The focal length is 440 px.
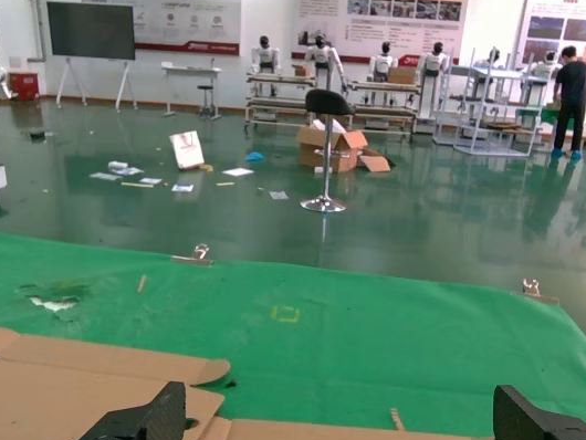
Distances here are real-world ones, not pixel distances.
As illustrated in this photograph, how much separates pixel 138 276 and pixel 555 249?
261.9 centimetres

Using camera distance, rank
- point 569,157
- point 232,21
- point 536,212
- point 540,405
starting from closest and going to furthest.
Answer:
point 540,405
point 536,212
point 569,157
point 232,21

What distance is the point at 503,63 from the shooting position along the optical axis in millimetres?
4818

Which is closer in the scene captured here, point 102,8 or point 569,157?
point 569,157

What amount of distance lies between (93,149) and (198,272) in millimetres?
4081

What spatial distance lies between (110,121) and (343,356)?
561.7 cm

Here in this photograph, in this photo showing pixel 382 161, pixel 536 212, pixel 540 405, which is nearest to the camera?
pixel 540 405

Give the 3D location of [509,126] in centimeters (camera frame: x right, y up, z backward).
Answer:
(248.6, 107.5, -481.9)

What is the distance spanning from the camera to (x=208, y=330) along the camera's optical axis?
59.0 cm

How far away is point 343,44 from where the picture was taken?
5.147m

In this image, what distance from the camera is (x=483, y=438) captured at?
1.390 ft

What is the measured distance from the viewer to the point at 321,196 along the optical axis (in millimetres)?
3377

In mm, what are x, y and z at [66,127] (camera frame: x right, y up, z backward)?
(-2599, 1066, -5059)

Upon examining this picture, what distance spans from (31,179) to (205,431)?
367.8 cm

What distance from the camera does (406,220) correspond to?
2968 millimetres

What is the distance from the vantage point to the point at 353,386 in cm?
49.8

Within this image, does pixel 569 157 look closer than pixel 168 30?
Yes

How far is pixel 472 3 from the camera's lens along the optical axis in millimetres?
4689

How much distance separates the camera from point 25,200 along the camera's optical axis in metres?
3.065

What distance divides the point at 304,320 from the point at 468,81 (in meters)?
4.942

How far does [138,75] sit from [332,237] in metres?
4.288

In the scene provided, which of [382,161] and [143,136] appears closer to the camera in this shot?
[382,161]

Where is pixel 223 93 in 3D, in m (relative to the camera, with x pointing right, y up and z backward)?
(-0.902, 1.664, -5.694)
